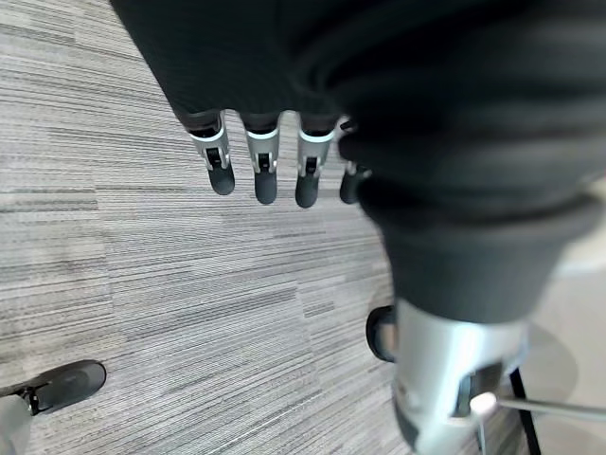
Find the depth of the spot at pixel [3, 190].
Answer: 0.464 m.
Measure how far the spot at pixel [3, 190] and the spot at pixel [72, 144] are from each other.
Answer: 0.127 m.
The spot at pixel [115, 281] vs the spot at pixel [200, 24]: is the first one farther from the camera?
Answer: Yes.
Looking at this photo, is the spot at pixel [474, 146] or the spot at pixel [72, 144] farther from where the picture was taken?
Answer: The spot at pixel [72, 144].
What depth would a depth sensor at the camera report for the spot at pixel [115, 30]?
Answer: 0.600 m.
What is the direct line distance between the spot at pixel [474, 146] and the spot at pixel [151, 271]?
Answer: 0.606 m.
